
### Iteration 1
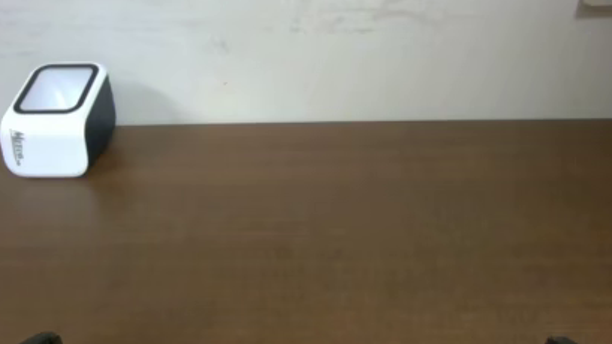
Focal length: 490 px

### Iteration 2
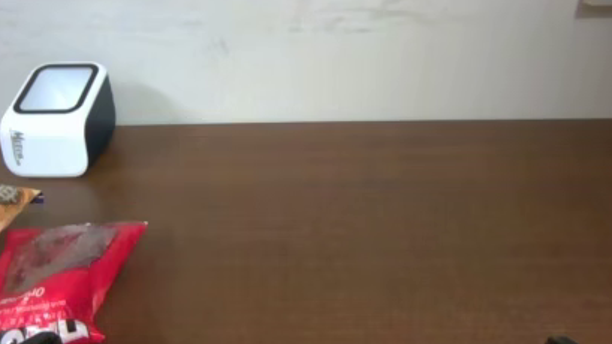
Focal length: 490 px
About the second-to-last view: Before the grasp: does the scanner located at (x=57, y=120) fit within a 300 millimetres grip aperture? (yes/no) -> Yes.
